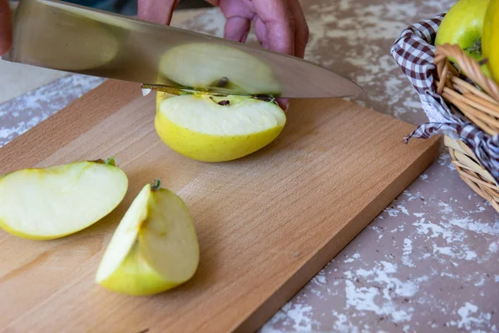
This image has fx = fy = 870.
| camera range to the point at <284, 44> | 53.9 cm |
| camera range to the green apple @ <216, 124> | 49.4 cm |
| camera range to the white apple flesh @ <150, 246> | 42.5 cm |
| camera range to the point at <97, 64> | 50.5 cm |
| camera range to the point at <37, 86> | 62.3 cm |
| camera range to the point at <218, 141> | 48.8 cm |
